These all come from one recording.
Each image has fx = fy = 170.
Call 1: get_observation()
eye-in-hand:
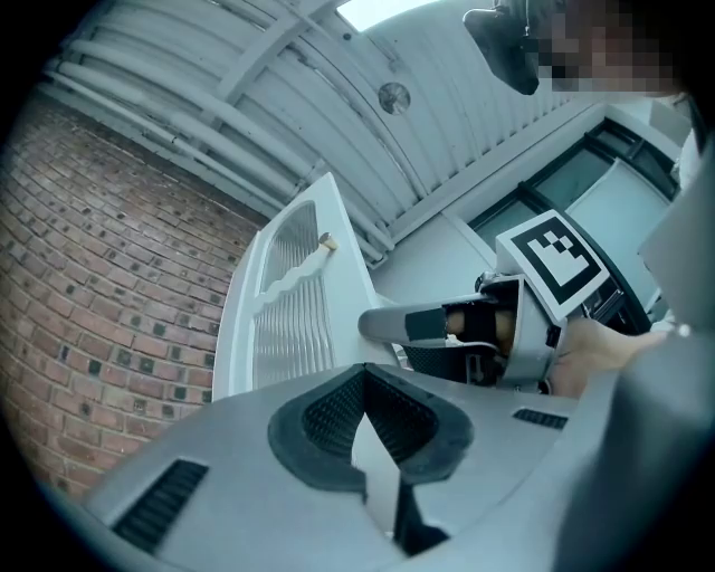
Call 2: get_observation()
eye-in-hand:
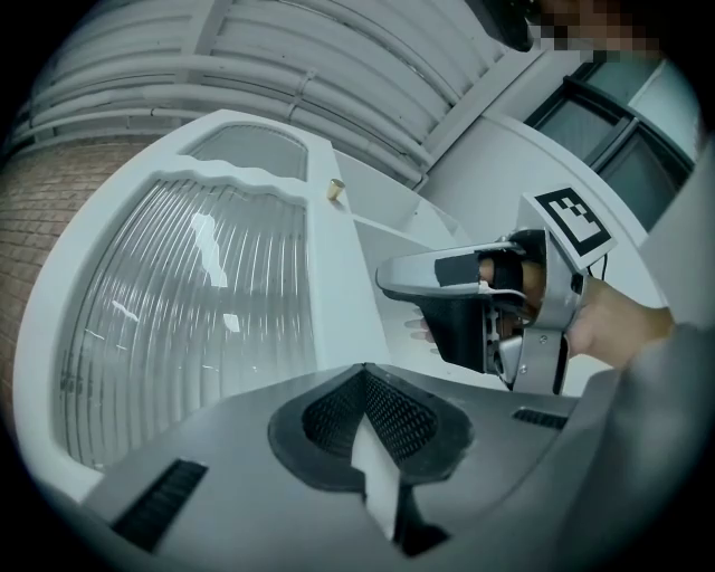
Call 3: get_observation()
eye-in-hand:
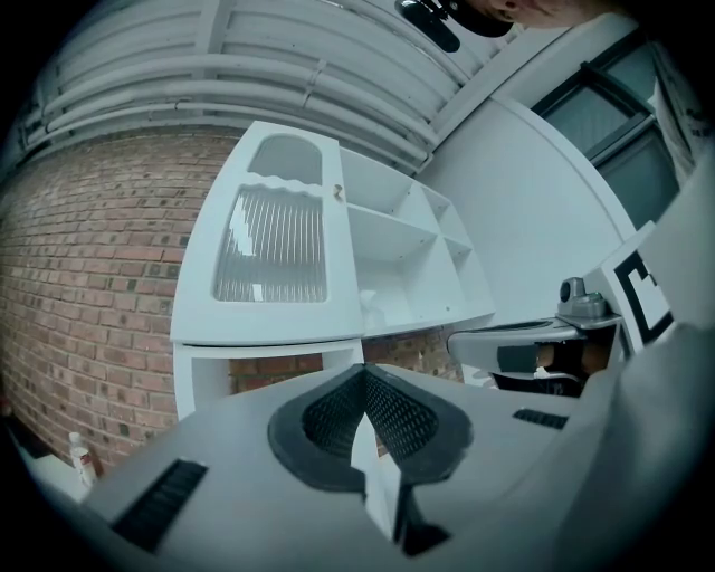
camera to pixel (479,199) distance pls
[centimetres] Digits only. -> 94.6
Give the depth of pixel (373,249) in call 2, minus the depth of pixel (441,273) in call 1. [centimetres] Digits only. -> -107.0
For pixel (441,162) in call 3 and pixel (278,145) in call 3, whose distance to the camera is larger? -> pixel (441,162) in call 3
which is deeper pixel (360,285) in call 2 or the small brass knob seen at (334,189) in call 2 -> small brass knob seen at (334,189) in call 2
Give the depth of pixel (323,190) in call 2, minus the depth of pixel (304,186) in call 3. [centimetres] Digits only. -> -14.2
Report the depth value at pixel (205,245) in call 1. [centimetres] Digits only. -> 57.8
